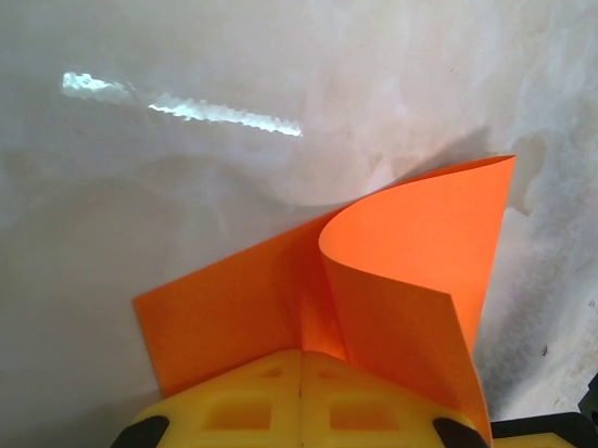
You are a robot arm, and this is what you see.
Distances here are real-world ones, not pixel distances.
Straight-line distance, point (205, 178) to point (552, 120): 120 millimeters.
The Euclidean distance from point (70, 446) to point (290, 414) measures 36 millimeters.
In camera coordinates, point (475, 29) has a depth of 95 millimeters.
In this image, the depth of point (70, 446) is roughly 68 millimeters.
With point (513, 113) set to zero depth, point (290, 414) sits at -52 millimeters.
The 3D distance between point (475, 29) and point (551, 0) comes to 34 millimeters.
